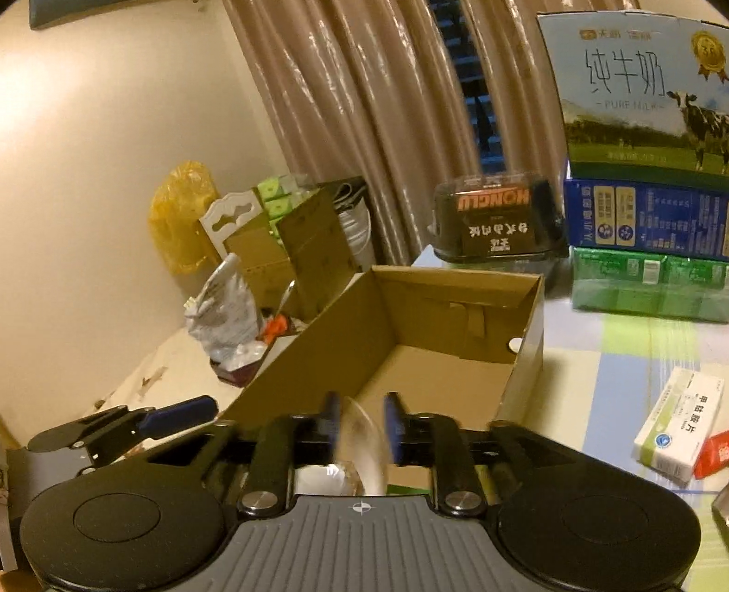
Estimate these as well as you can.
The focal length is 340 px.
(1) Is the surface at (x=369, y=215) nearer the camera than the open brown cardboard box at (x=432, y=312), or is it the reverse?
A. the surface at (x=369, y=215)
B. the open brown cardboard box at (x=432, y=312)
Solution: B. the open brown cardboard box at (x=432, y=312)
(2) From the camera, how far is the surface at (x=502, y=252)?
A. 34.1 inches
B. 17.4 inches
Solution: B. 17.4 inches
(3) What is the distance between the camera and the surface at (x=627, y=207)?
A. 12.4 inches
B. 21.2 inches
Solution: A. 12.4 inches
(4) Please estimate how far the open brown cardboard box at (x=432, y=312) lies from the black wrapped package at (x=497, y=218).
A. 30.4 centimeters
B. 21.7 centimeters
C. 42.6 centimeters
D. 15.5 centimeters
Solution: D. 15.5 centimeters
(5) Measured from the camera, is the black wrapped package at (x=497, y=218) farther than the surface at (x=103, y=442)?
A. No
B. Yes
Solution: B. Yes
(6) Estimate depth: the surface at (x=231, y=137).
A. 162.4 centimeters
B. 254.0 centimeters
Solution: A. 162.4 centimeters
